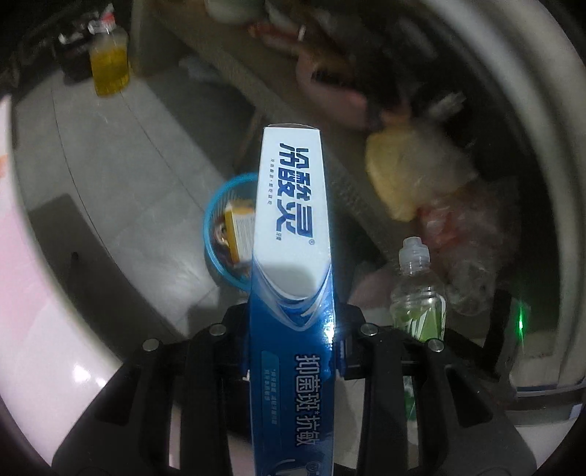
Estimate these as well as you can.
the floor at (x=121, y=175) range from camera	520 mm.
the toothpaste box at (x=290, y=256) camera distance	90 mm.
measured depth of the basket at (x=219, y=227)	499 mm.
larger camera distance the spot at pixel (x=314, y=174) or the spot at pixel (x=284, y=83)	The spot at pixel (x=284, y=83).
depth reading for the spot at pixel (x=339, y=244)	780 mm.
